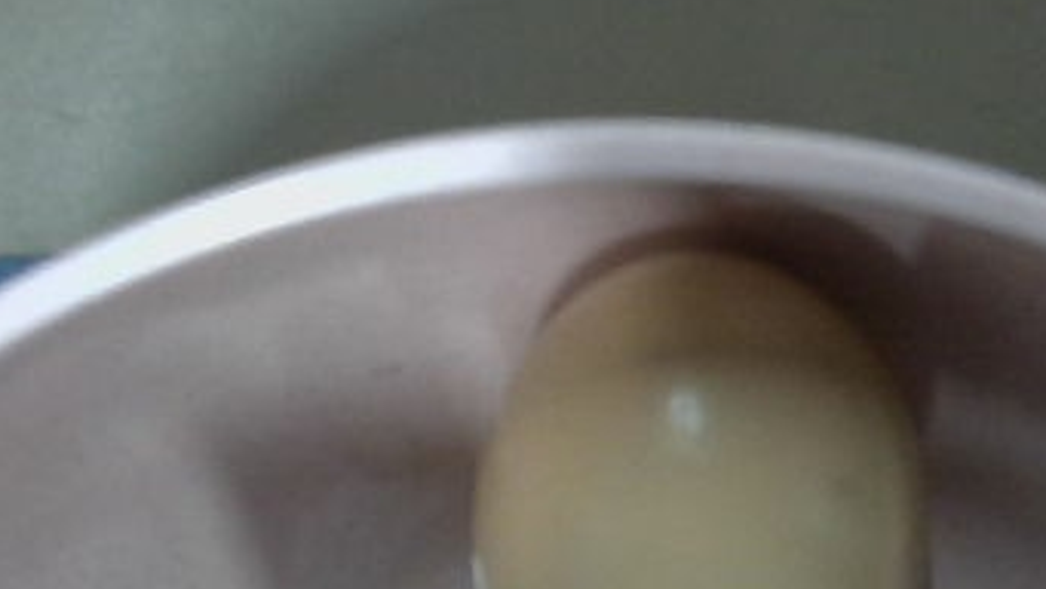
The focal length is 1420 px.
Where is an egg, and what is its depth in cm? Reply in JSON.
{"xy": [700, 541], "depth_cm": 12.7}
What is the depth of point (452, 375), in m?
0.150
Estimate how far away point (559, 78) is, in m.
0.153
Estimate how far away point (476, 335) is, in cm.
14.9
